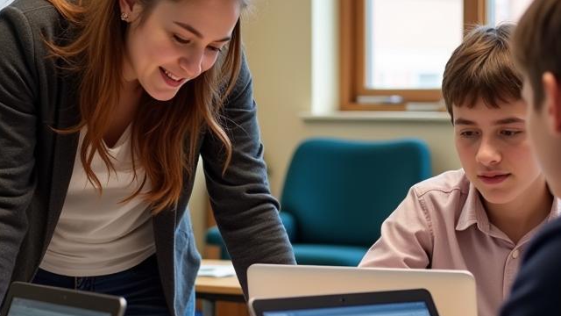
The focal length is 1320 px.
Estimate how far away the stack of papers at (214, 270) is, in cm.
371.5
